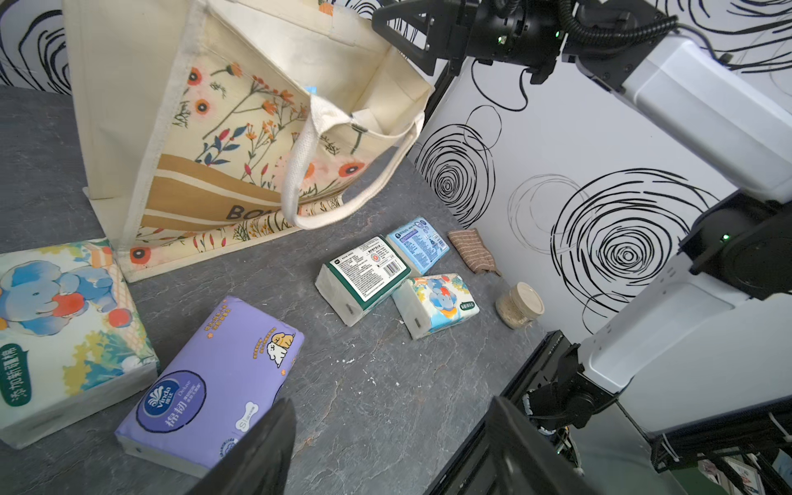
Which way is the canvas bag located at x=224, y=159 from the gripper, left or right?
left
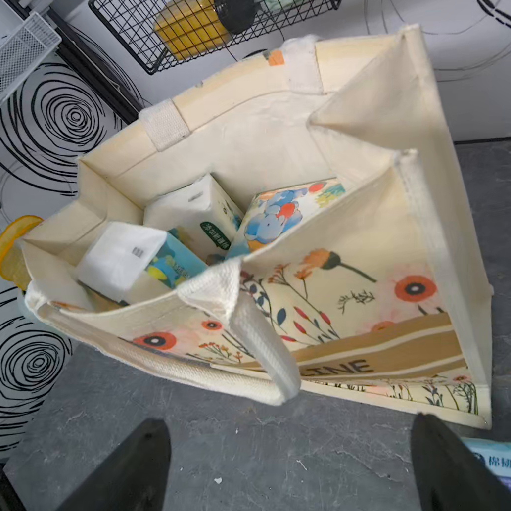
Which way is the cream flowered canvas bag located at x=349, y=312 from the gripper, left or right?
right
